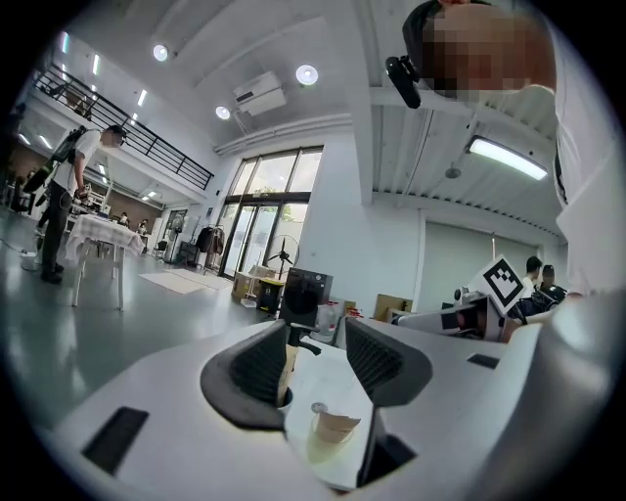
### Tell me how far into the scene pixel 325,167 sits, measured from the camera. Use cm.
I'd say 318.9 cm.

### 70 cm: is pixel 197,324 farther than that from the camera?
yes

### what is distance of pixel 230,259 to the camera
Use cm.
387.4 cm.

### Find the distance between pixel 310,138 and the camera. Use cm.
Roughly 355.7 cm from the viewpoint.

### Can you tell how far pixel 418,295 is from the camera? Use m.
The camera is 2.064 m from pixel 418,295.

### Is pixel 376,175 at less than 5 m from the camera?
yes

